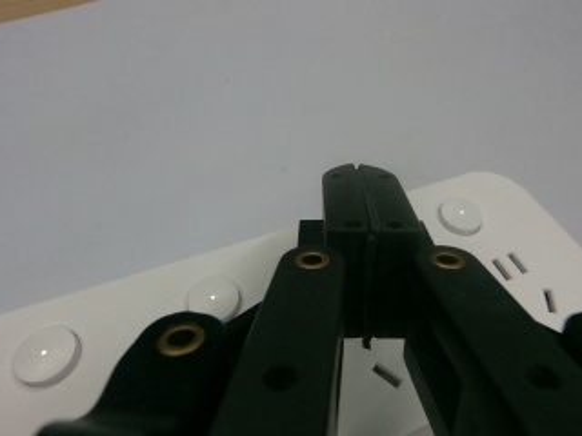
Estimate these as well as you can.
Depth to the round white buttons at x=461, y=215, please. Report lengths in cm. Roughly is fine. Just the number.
13

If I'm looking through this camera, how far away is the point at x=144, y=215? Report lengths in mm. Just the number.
177

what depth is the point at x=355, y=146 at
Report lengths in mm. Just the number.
204

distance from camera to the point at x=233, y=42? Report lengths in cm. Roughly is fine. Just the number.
27

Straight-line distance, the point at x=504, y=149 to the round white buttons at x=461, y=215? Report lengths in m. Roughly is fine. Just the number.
0.10

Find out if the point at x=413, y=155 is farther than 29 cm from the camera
No

